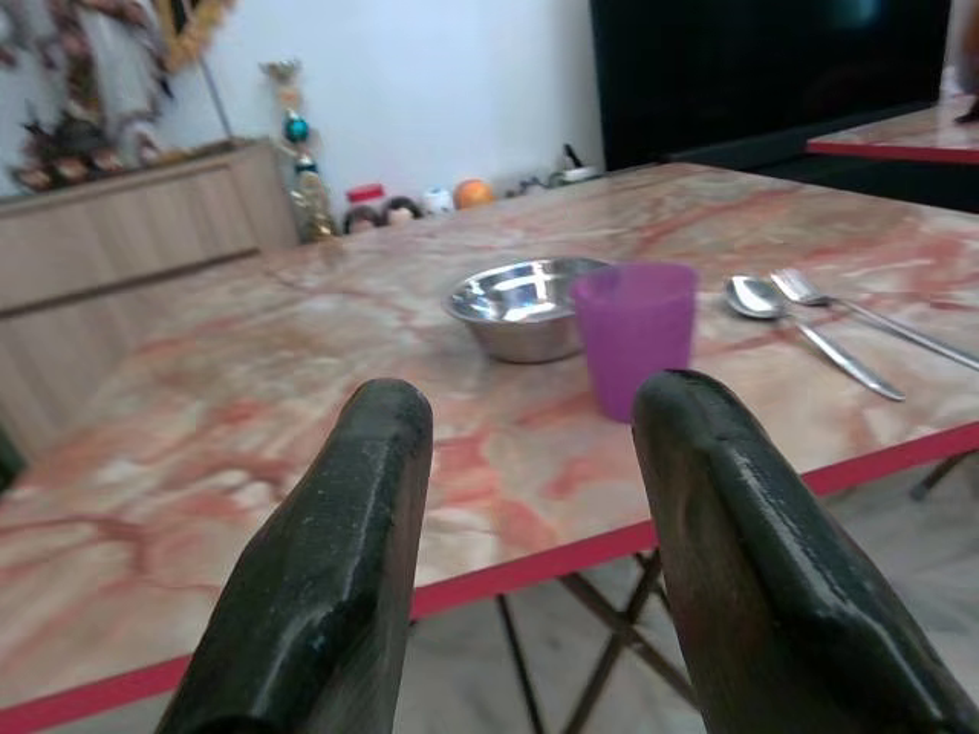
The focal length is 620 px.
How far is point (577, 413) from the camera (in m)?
0.40
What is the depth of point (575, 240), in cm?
76.8
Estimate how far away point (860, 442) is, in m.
0.32
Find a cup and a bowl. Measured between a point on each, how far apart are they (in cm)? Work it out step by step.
Cup: pixel (650, 324), depth ≈ 33.3 cm
Bowl: pixel (514, 306), depth ≈ 52.9 cm
Gap in the image plane ≈ 7.3 cm
Depth gap = 52.9 - 33.3 = 19.6 cm
Distance = √(gap in the image plane² + depth gap²) = √(7.3² + 19.6²) = 20.9 cm
